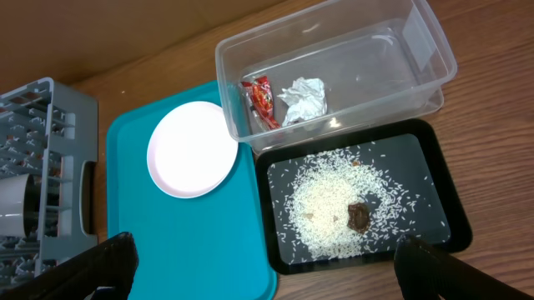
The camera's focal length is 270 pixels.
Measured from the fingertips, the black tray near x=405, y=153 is 390 mm away.
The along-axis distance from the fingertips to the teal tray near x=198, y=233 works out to 294 mm.
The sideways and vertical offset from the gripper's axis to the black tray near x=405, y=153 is 215 mm to the right and 109 mm down.
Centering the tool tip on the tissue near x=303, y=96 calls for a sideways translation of 60 mm to the right.
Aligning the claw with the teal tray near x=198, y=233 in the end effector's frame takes 116 mm to the left and 259 mm down.
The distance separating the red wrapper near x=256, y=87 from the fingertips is 429 mm.
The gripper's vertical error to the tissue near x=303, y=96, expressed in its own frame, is 33 mm down.
